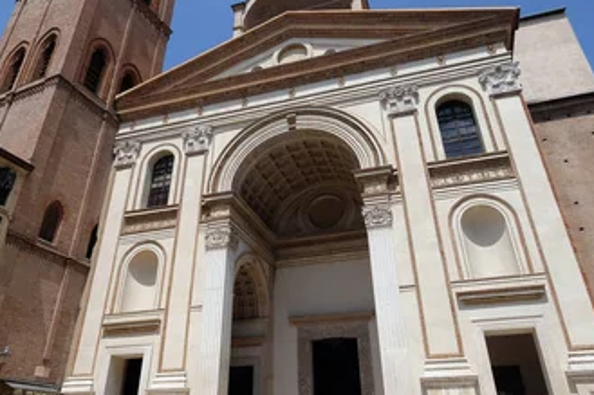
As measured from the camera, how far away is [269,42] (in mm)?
19019

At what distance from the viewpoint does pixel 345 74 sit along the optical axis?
56.6ft

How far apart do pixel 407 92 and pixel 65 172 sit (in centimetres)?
1409

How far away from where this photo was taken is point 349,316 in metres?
17.6

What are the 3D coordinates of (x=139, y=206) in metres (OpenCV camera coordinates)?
(-5.63, 0.26, 17.68)

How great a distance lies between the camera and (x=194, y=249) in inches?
624

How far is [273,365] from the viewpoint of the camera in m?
17.7

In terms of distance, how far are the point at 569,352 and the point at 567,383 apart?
0.65m

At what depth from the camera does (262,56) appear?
19.2 m

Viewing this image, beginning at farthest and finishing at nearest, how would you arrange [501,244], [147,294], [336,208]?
[336,208]
[147,294]
[501,244]

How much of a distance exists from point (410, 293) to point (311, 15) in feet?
36.5

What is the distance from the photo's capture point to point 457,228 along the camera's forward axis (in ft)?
45.3

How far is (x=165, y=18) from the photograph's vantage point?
31.1 meters

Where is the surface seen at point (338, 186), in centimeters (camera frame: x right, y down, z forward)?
(164, -51, 1995)

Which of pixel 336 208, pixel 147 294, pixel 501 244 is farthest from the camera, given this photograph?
pixel 336 208

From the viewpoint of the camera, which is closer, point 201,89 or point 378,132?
point 378,132

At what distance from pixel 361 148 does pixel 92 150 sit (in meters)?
12.8

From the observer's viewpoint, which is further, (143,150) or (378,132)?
(143,150)

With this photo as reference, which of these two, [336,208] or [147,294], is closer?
[147,294]

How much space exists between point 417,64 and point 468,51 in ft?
5.40

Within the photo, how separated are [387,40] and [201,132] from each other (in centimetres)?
746

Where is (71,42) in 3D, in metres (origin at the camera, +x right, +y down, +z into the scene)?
(-10.43, -7.19, 21.88)

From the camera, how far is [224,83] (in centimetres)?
1848
